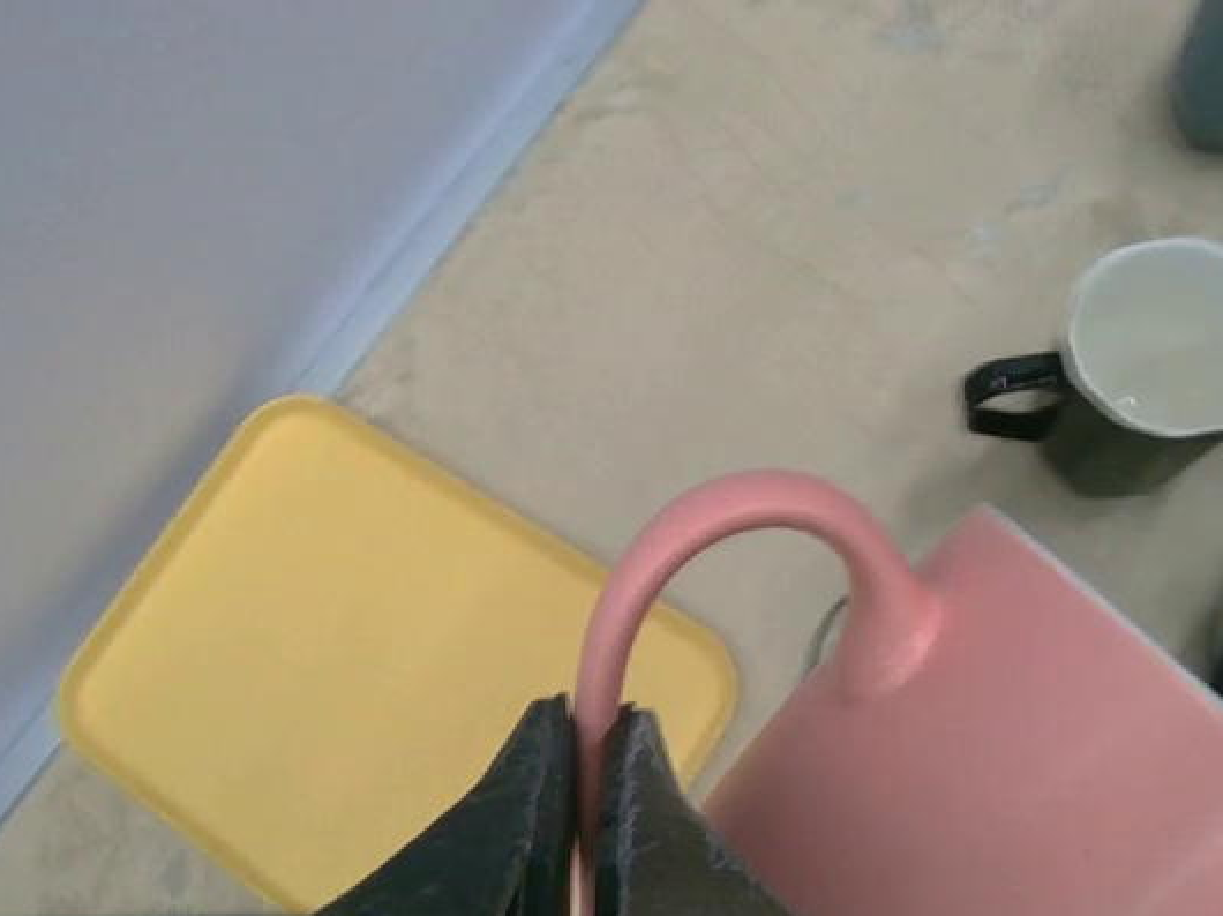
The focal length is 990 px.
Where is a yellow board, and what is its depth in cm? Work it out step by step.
Position in the image: (335, 633)
Endpoints: (199, 839), (459, 481)
Apparent size = sqrt((459 - 199)**2 + (839 - 481)**2) = 442 px
Actual size ~ 22.2 cm
Distance = focal length * actual size / apparent size = 990 * 22.2 / 442 = 49.7 cm
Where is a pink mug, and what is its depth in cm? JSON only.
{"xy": [1002, 790], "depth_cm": 11.5}
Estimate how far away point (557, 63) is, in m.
0.588
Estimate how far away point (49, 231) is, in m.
0.400
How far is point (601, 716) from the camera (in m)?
0.131
